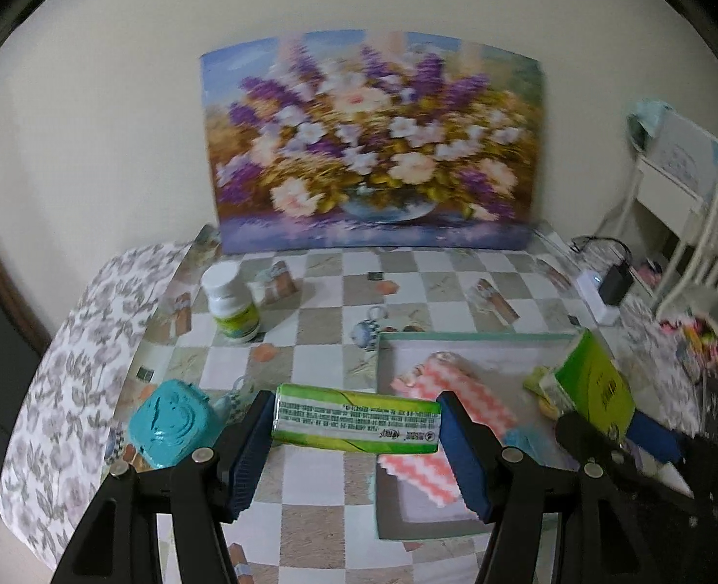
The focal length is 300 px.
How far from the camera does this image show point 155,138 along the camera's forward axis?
1.494ft

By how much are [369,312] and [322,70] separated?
1.297 ft

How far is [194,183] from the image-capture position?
530mm

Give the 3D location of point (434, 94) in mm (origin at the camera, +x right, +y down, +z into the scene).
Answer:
(123, -328, 405)

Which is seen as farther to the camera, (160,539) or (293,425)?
(160,539)

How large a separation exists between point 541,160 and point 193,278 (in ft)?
2.418

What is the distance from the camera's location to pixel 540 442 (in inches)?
9.58

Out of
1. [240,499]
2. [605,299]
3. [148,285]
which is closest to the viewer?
[240,499]

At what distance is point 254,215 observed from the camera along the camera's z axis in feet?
1.645

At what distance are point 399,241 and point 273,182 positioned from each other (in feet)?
0.805

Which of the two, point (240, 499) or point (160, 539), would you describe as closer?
point (240, 499)

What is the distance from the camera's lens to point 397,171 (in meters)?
0.473

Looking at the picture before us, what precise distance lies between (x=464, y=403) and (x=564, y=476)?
0.194 m

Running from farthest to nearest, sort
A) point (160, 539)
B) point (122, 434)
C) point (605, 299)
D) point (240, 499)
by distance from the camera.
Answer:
point (605, 299), point (122, 434), point (160, 539), point (240, 499)

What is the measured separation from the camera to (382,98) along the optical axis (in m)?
0.410

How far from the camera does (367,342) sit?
1.249 feet

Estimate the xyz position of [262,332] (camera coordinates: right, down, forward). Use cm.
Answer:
(-13.2, 5.4, 39.5)

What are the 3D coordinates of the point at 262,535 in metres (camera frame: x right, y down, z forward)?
(-0.091, 0.228, 0.202)

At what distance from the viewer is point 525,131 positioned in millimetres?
426

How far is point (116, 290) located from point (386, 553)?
65.3cm

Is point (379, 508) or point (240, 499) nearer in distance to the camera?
point (240, 499)

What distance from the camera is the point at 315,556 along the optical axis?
7.49 inches

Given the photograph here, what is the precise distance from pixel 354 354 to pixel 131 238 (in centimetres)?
64.5
